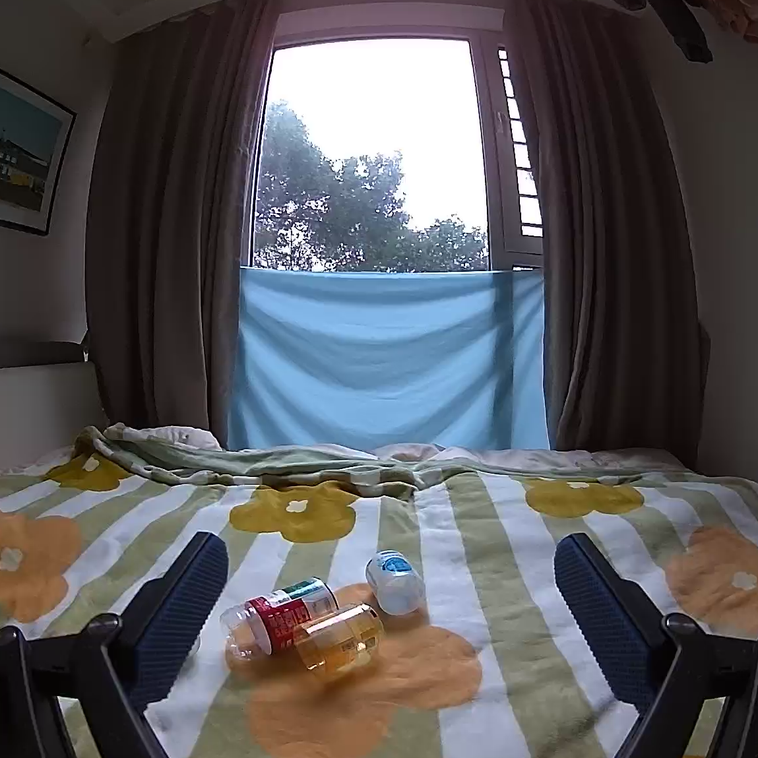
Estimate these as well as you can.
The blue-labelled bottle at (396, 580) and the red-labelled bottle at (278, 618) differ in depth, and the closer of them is the red-labelled bottle.
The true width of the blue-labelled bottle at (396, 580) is 55 millimeters.
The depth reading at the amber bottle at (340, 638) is 346 millimeters.
